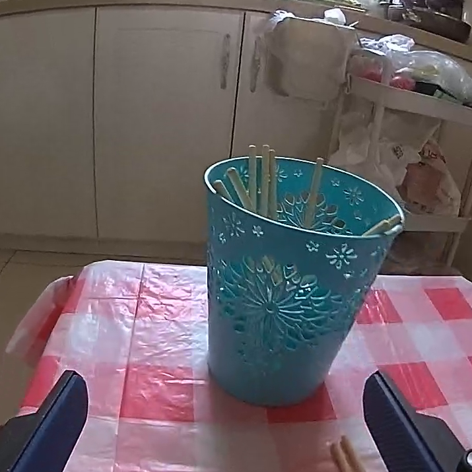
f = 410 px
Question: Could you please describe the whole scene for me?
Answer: A teal basket with cut-out flower patterns stands on a table covered with a red and white checked plastic cloth, and it holds several thin light-coloured sticks. Two dark gripper fingers reach in from the bottom corners, and the ends of more sticks show at the bottom edge. Behind the table are pale cabinets and a white shelving unit with plastic bags on it.

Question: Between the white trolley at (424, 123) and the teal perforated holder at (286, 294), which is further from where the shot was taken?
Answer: the white trolley

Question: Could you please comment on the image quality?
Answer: The image is somewhat soft and grainy, but the main objects are easy to make out.

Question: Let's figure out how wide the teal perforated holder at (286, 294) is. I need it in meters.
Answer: 0.111m

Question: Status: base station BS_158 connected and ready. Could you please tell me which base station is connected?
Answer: Base station BS_158.

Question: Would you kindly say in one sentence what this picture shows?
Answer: The picture shows a teal patterned container holding thin sticks on a checked tablecloth, with a gripper in front and pale cabinets behind.

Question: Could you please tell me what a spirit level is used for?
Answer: A spirit level is used to check whether a surface is perfectly horizontal or vertical.

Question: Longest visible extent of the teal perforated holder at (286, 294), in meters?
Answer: 0.186m

